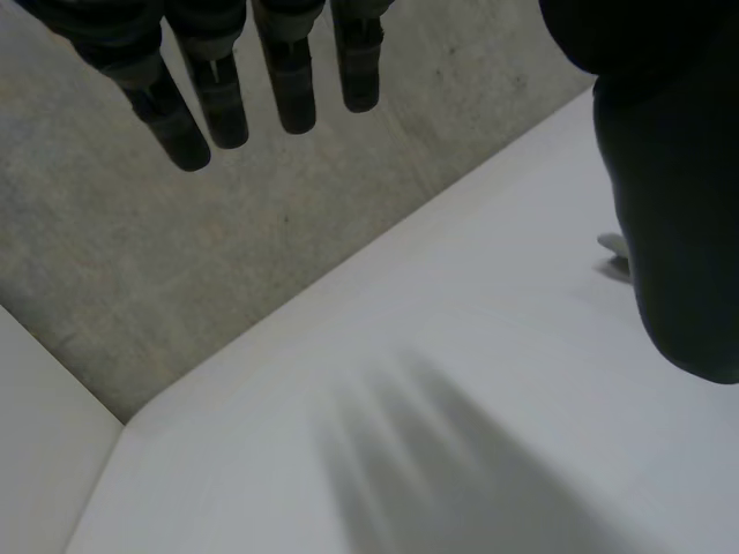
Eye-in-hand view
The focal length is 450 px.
camera-to-point x=135, y=156 distance: 23in
camera-to-point x=465, y=120 distance: 27in
camera-to-point x=31, y=484 distance: 17in
camera-to-point x=491, y=311 distance: 13in
camera-to-point x=504, y=146 distance: 28in
camera-to-point x=67, y=125 distance: 22in
point x=238, y=532 range from camera: 11in
Distance (point x=238, y=532, point x=67, y=125): 21in
